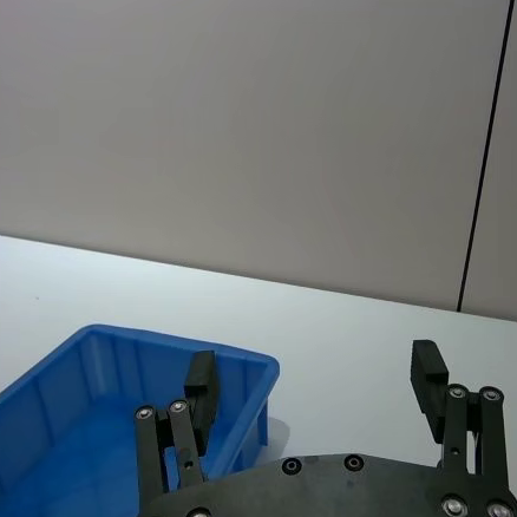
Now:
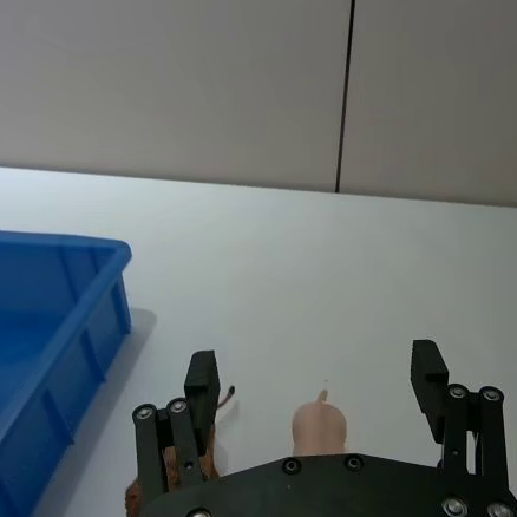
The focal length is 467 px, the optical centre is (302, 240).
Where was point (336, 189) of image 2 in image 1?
[458, 307]
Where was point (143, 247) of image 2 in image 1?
[275, 353]
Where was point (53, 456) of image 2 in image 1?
out of view
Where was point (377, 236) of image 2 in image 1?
[505, 364]
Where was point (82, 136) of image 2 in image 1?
[223, 240]
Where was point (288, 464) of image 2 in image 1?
on the gripper
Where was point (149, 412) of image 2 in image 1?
on the gripper
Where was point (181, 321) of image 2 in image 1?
[313, 437]
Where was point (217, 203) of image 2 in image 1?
[342, 313]
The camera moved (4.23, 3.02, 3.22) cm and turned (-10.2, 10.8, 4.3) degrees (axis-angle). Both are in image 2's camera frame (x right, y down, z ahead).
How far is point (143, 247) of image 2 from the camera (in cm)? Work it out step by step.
Same point in image 1: (275, 353)
Lens distortion: small
With the camera's turn undone = (275, 353) rotated by (10.2, -10.8, -4.3) degrees = (192, 274)
Shift in x = 192 − 143 = 49 px
Pixels from centre = 192 − 302 = -110 px
Depth = (focal length × move right − pixels from centre × move ahead) ÷ shift = (467 × 4.23 − (-110) × 3.22) ÷ 49 = (1975.41 − (-354.2)) ÷ 49 = 2329.61 ÷ 49 = 47.5 cm
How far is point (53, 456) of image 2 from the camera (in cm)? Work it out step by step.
Same point in image 1: out of view, so can't triangulate
Depth ≈ 26.7 cm
